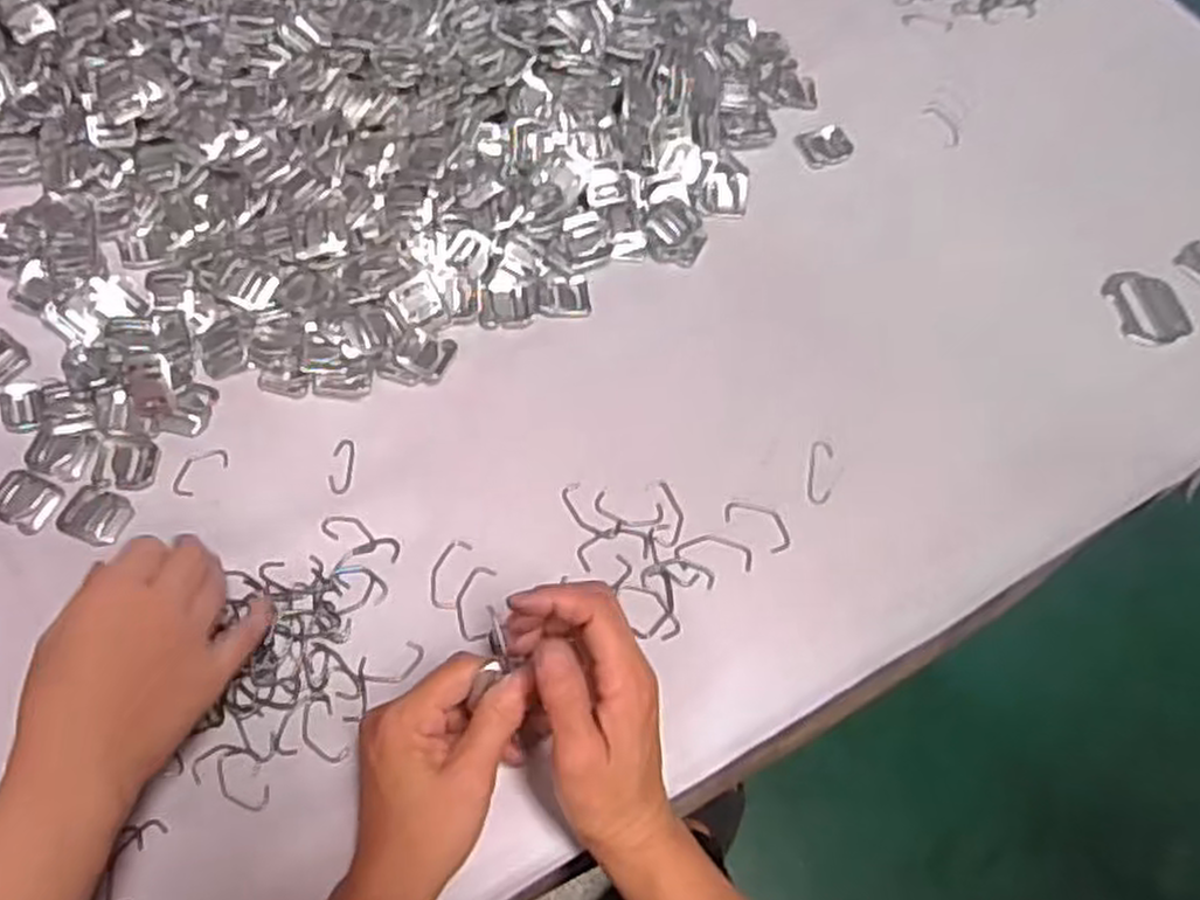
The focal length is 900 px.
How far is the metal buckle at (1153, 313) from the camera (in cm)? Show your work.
Endpoints: (1128, 271), (1166, 345)
Actual size ~ 5.6 cm
Apparent size = sqrt((1166 - 1128)**2 + (345 - 271)**2) = 83 px
Distance = focal length * actual size / apparent size = 900 * 5.6 / 83 = 60.7 cm
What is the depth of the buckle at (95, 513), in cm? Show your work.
Endpoints: (69, 501), (124, 532)
Actual size ~ 3.5 cm
Apparent size = sqrt((124 - 69)**2 + (532 - 501)**2) = 63 px
Distance = focal length * actual size / apparent size = 900 * 3.5 / 63 = 50.0 cm
